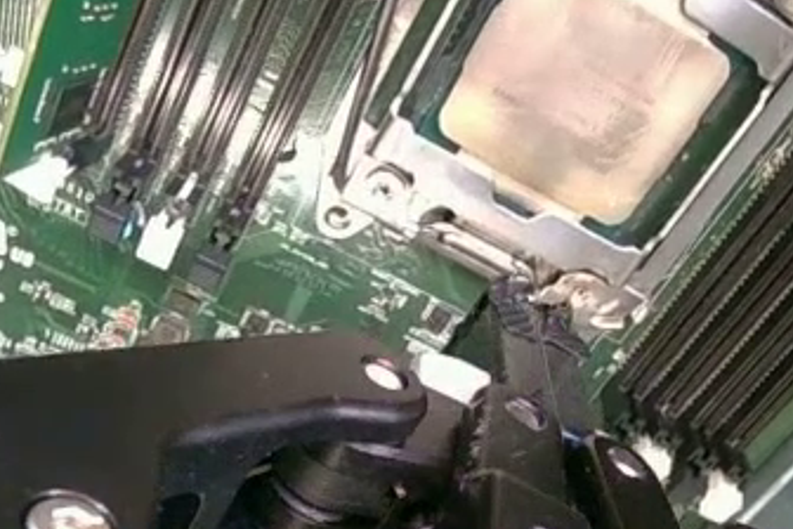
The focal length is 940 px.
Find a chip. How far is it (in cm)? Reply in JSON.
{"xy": [586, 88], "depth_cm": 17.0}
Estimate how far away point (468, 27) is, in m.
0.169
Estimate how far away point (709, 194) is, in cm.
18.7
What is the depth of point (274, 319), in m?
0.209
